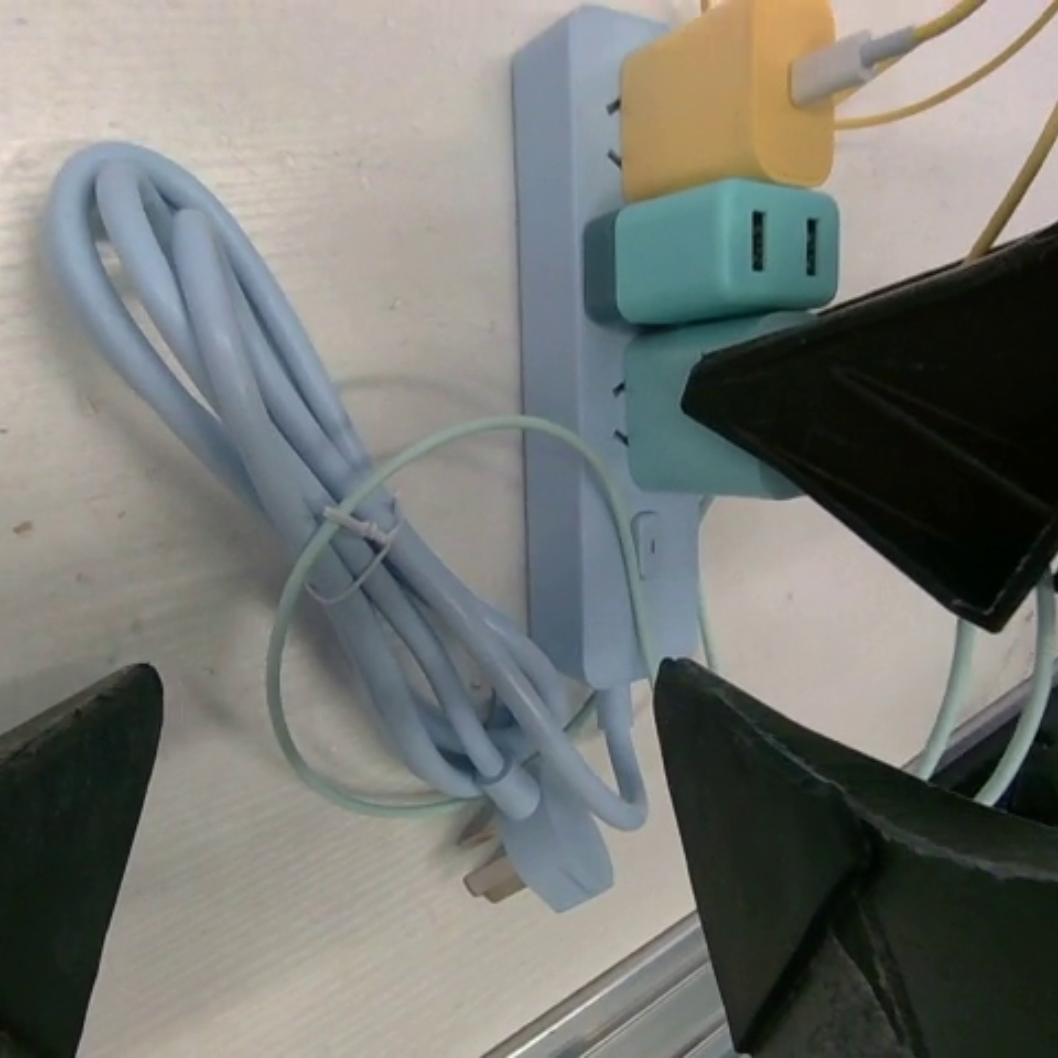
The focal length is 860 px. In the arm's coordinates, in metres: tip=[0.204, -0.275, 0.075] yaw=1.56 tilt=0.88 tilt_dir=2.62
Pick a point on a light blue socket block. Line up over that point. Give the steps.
Light blue socket block: pixel (567, 67)
Where the gripper would land: (271, 611)
Offset right in the image ≈ 0.067 m
Offset up in the image ≈ 0.132 m
Image right, in the arm's axes = (cos(yaw), sin(yaw)) = (cos(1.56), sin(1.56)) = (0.011, 1.000)
Image up, in the arm's axes = (-sin(yaw), cos(yaw)) = (-1.000, 0.011)
Move = offset right · image right + offset up · image up = 0.067 · (0.011, 1.000) + 0.132 · (-1.000, 0.011) = (-0.131, 0.068) m
Target = tip + move = (0.204, -0.275) + (-0.131, 0.068) = (0.073, -0.207) m
Distance to move = √((-0.131)² + 0.068²) = 0.148 m
Lined up before moving (within 0.02 m)? 0.148 ≥ 0.02, so no
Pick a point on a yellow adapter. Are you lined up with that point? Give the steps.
Yellow adapter: pixel (710, 115)
Where the gripper would land: (271, 611)
Offset right in the image ≈ 0.082 m
Offset up in the image ≈ 0.114 m
Image right, in the arm's axes = (cos(yaw), sin(yaw)) = (cos(1.56), sin(1.56)) = (0.011, 1.000)
Image up, in the arm's axes = (-sin(yaw), cos(yaw)) = (-1.000, 0.011)
Move = offset right · image right + offset up · image up = 0.082 · (0.011, 1.000) + 0.114 · (-1.000, 0.011) = (-0.113, 0.083) m
Target = tip + move = (0.204, -0.275) + (-0.113, 0.083) = (0.091, -0.192) m
Distance to move = √((-0.113)² + 0.083²) = 0.140 m
Lined up (within 0.02 m)? 0.140 ≥ 0.02, so no
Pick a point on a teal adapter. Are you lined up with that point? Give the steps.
Teal adapter: pixel (730, 247)
Where the gripper would land: (271, 611)
Offset right in the image ≈ 0.074 m
Offset up in the image ≈ 0.082 m
Image right, in the arm's axes = (cos(yaw), sin(yaw)) = (cos(1.56), sin(1.56)) = (0.011, 1.000)
Image up, in the arm's axes = (-sin(yaw), cos(yaw)) = (-1.000, 0.011)
Move = offset right · image right + offset up · image up = 0.074 · (0.011, 1.000) + 0.082 · (-1.000, 0.011) = (-0.081, 0.075) m
Target = tip + move = (0.204, -0.275) + (-0.081, 0.075) = (0.123, -0.200) m
Distance to move = √((-0.081)² + 0.075²) = 0.110 m
Lined up (within 0.02 m)? 0.110 ≥ 0.02, so no
